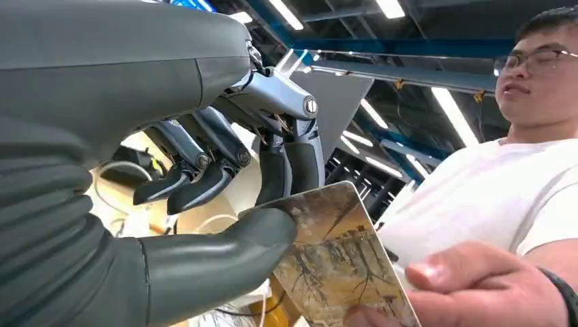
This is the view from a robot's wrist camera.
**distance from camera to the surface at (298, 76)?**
approximately 73.9 cm

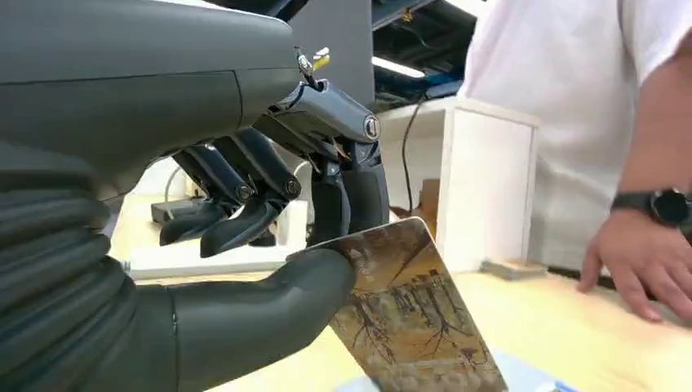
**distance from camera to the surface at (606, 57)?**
approximately 53.2 cm

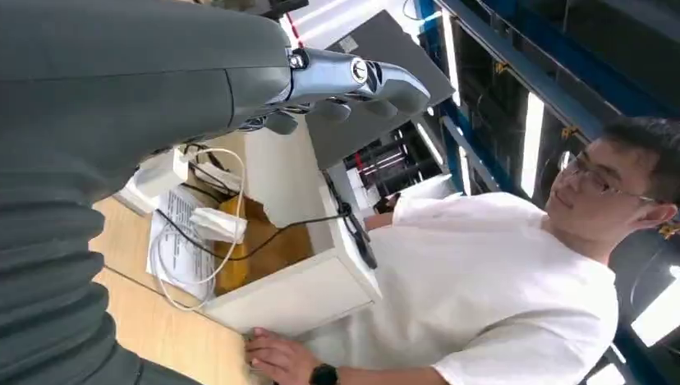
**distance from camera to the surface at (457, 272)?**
approximately 66.4 cm

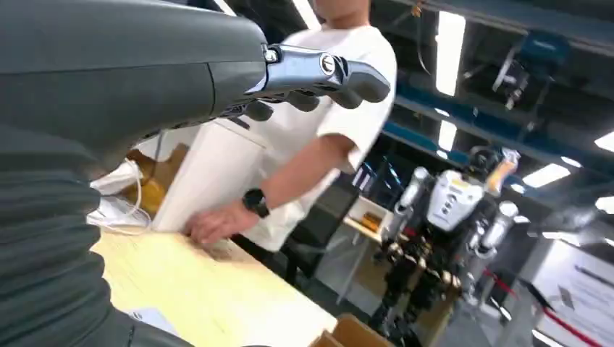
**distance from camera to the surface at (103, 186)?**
approximately 58.4 cm

